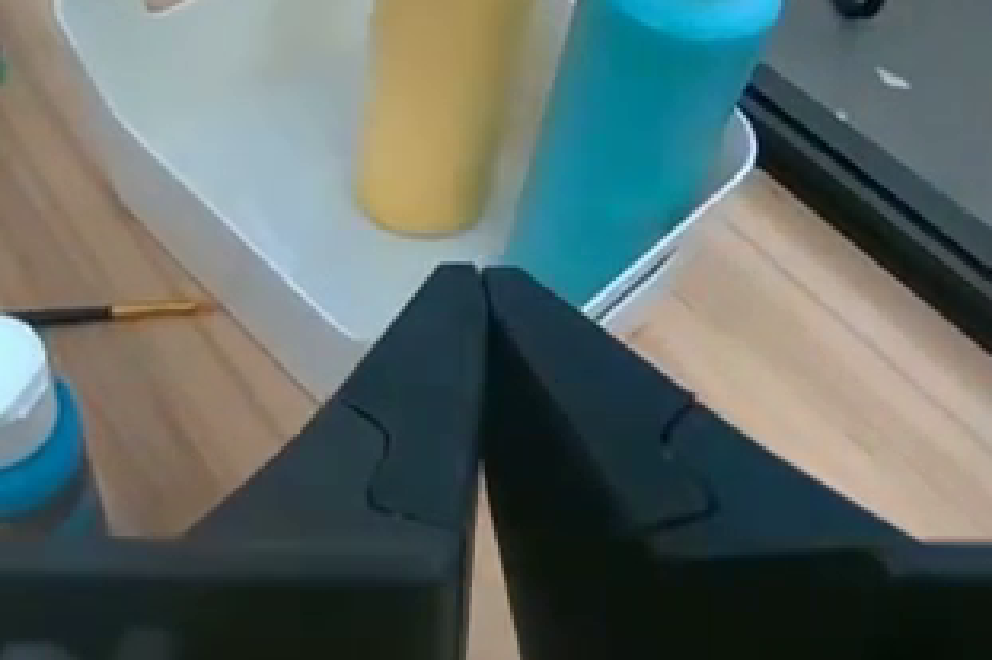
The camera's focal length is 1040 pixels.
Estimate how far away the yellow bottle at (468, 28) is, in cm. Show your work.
Real span ≈ 4.5 cm
Endpoints: (374, 19), (526, 35)
Span in the image = sqrt((526 - 374)^2 + (35 - 19)^2) = 153 px
Depth = focal length * real span / span in the image = 1040 * 4.5 / 153 = 30.6 cm
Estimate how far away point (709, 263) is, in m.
0.380
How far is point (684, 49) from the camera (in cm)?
25.0
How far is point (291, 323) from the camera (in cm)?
30.1
